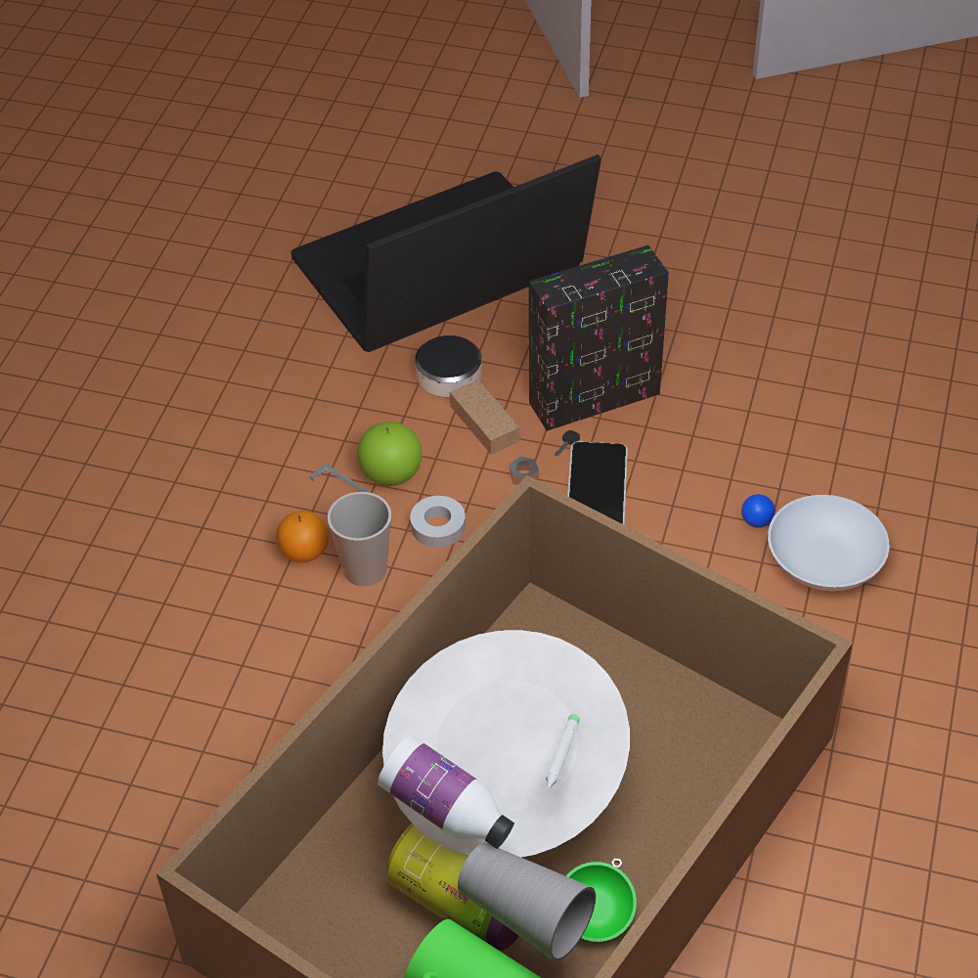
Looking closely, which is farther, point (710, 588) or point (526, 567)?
point (526, 567)

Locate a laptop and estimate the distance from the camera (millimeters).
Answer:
(451, 251), 2321 millimeters

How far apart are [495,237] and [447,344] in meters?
0.15

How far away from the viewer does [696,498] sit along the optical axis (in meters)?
2.23

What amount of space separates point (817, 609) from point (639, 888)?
1.375ft

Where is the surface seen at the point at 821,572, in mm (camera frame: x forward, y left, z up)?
(2145, -384, -97)

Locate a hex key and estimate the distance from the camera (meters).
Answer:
(337, 475), 2.257 meters

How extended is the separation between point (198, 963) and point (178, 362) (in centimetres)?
86.7

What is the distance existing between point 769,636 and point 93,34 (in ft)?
5.16

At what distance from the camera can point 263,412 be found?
2.34 meters

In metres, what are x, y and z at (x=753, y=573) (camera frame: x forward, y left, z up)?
(2.151, -0.307, -0.098)

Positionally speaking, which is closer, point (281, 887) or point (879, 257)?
point (281, 887)

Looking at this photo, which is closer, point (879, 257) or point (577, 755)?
point (577, 755)

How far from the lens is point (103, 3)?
2941mm

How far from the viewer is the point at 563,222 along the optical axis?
240.3 centimetres

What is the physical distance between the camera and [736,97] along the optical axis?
2.75m

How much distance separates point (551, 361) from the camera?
7.277 ft

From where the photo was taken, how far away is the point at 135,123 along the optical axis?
2734 mm

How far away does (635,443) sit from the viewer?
2291 millimetres
